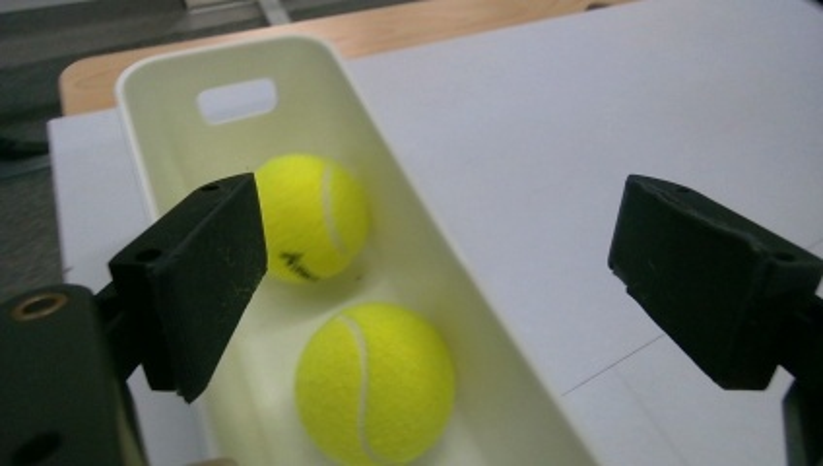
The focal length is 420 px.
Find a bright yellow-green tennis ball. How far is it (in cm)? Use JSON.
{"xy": [375, 369], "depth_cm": 16.5}
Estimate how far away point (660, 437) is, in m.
0.213
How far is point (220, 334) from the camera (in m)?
0.079
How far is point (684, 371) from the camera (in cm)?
23.4
